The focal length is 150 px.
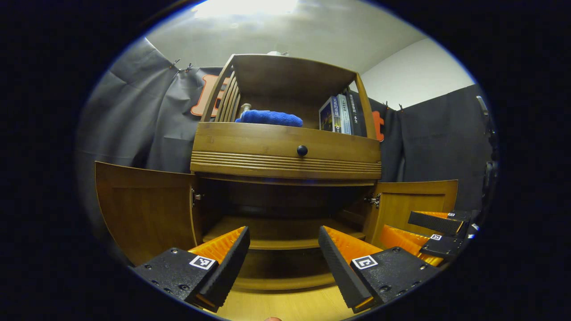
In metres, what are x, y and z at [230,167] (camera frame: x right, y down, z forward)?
(-0.125, 0.015, 0.310)

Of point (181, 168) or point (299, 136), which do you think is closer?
point (299, 136)

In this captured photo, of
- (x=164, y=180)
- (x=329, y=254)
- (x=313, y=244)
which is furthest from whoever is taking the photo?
(x=313, y=244)

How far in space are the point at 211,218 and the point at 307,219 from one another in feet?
1.341

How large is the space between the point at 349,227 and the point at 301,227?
18.9 centimetres

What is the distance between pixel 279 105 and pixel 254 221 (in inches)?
25.89

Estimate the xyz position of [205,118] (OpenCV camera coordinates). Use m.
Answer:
(-0.225, -0.137, 0.343)

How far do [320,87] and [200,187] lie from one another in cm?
70.2

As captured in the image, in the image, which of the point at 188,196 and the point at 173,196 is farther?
the point at 188,196

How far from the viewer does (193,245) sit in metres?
0.262

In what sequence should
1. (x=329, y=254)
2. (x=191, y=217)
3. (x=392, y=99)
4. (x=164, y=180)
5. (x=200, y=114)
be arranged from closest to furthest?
(x=329, y=254) < (x=164, y=180) < (x=191, y=217) < (x=200, y=114) < (x=392, y=99)

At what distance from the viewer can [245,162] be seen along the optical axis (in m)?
0.316

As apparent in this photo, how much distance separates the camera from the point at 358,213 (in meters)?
0.437

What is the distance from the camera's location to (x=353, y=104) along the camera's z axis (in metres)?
0.498

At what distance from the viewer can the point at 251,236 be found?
0.383 metres

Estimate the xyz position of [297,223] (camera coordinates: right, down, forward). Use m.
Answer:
(0.049, 0.292, 0.539)

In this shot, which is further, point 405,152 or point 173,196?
point 405,152

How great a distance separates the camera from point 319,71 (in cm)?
50.3

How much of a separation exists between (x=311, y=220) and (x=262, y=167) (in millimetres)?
424

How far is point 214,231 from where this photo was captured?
37.1 cm

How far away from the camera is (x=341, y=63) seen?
108.6 centimetres

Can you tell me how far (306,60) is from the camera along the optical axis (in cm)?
45.0

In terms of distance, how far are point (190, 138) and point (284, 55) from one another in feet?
2.094
